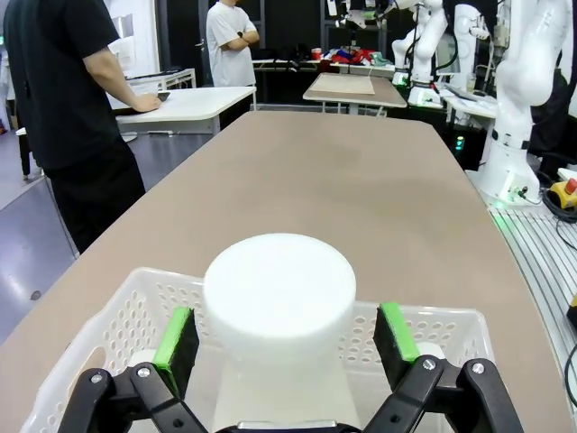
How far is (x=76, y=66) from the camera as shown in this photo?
79.1 centimetres

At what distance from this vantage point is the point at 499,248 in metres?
0.39

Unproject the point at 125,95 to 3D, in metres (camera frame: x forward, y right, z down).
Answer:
(0.971, -0.556, -0.436)

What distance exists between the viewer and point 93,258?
38.8cm

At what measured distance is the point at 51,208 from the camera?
7.811 feet

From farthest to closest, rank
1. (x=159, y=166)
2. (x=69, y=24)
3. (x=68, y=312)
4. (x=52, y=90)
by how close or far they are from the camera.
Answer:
(x=159, y=166)
(x=52, y=90)
(x=69, y=24)
(x=68, y=312)

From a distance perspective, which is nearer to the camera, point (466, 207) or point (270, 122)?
point (466, 207)

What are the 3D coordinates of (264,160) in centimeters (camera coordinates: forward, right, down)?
(65.9, -4.6, -12.7)

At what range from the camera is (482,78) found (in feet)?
11.78

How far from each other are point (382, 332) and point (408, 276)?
252mm

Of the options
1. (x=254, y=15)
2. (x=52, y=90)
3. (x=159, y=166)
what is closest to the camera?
(x=52, y=90)

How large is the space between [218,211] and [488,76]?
14.840 ft

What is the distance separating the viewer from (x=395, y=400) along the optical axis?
7.9 cm

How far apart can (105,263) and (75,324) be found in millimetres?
105

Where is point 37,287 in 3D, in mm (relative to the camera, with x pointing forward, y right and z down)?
(1567, -1541, 402)

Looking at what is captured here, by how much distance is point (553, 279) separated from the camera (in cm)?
51.8

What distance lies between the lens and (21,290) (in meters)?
1.52

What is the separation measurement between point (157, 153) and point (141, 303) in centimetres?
350.5

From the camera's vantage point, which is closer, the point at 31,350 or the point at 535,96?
the point at 31,350

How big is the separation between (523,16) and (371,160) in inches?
171.86

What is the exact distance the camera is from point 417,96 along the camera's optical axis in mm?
1757

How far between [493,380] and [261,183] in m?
0.51
